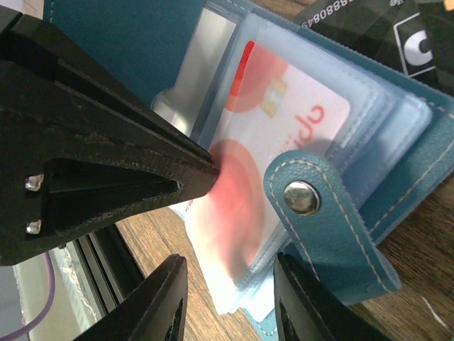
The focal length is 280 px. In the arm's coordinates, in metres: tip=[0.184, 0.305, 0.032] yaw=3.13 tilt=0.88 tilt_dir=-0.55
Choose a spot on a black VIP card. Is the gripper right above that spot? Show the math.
Black VIP card: pixel (385, 30)
Spot straight below the gripper: (240, 266)
Gap right in the picture ≈ 0.042 m
Gap up in the picture ≈ 0.073 m
Picture right, in the arm's axes = (cos(yaw), sin(yaw)) = (cos(3.13), sin(3.13)) = (-1.000, 0.012)
Picture up, in the arm's axes = (-sin(yaw), cos(yaw)) = (-0.012, -1.000)
Move = gap right × picture right + gap up × picture up = 0.042 × (-1.000, 0.012) + 0.073 × (-0.012, -1.000) = (-0.043, -0.072) m
Target = tip + move = (0.184, 0.305) + (-0.043, -0.072) = (0.141, 0.233) m
Length of the move = √((-0.043)² + (-0.072)²) = 0.084 m
Lined up (within 0.02 m)? 0.084 ≥ 0.02, so no
